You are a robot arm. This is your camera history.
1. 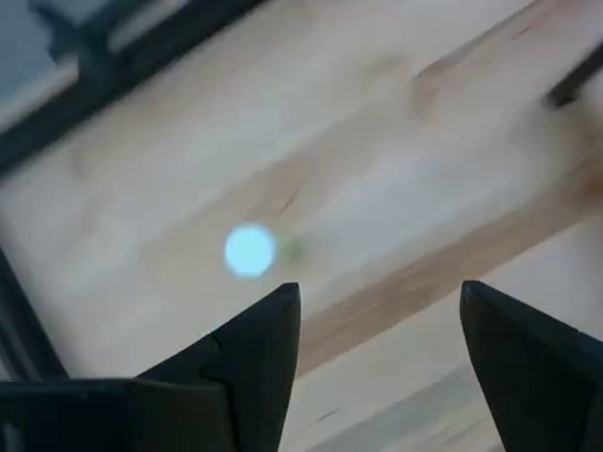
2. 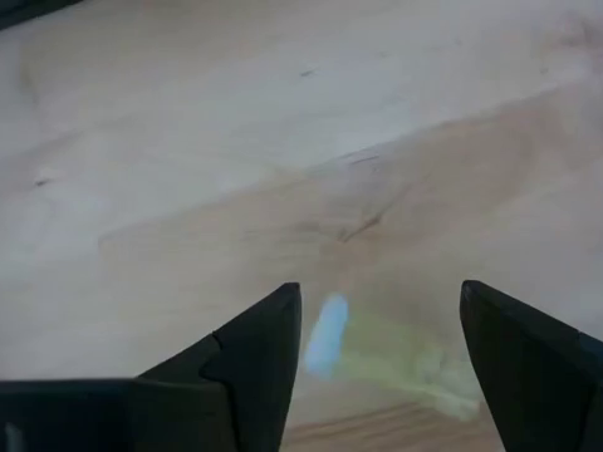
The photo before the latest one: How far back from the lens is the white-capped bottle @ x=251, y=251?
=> 20.5 cm
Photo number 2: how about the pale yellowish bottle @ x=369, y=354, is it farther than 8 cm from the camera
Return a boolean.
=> true
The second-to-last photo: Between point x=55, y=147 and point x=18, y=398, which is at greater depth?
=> point x=55, y=147
